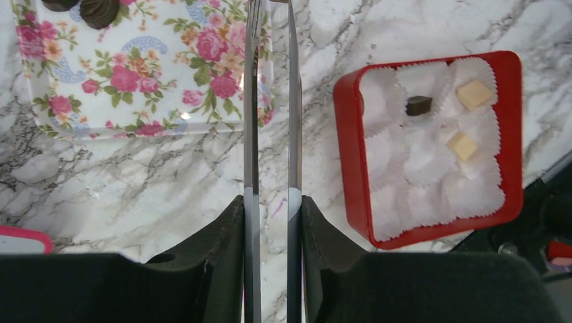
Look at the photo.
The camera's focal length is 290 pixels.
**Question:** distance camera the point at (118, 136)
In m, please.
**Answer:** 0.266 m

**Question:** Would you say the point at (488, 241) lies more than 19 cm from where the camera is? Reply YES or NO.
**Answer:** YES

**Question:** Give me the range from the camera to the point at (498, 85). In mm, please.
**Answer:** 322 mm

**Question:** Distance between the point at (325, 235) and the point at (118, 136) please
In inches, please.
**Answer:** 9.7 in

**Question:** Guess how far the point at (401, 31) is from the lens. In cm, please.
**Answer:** 32.4 cm

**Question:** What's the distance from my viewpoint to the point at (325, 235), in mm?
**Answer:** 92 mm

